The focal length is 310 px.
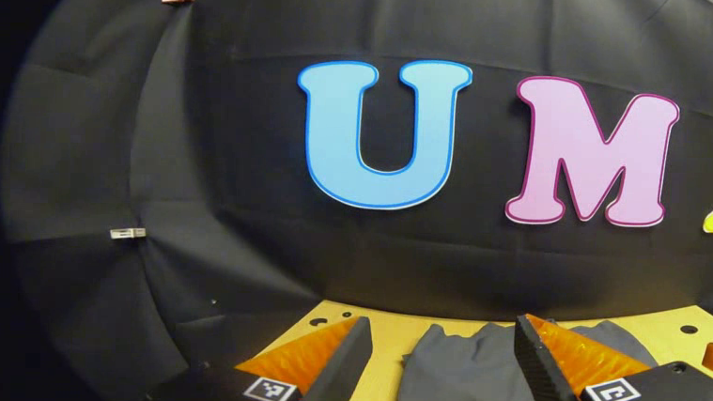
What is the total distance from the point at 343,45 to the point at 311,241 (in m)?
0.45

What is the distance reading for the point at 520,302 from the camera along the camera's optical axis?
0.53 m

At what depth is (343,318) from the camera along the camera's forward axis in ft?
2.21

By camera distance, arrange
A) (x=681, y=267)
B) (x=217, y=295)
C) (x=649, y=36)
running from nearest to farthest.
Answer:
(x=649, y=36), (x=681, y=267), (x=217, y=295)

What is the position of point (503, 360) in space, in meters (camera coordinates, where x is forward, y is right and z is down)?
(0.437, 0.246, 0.346)

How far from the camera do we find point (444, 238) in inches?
21.41

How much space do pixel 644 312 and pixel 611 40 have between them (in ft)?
2.33

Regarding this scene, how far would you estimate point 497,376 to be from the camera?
387 mm

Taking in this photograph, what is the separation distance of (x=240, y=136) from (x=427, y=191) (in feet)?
1.41

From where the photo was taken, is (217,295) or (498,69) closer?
(498,69)

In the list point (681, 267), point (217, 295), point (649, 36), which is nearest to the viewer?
point (649, 36)

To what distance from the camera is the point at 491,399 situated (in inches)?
12.66

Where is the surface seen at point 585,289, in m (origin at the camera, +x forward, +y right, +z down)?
(0.473, 0.465, 0.229)

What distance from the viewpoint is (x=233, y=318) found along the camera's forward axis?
687 mm

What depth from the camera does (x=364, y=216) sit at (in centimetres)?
58.4

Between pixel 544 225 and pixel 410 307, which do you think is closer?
pixel 544 225

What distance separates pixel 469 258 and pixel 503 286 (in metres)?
0.11

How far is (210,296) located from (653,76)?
1118mm

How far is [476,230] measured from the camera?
52.1cm

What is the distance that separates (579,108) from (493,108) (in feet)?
0.50

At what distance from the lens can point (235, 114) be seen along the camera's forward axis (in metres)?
0.62

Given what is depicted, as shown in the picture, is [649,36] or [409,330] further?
[409,330]

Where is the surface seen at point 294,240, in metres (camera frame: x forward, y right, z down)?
(0.658, -0.141, 0.100)
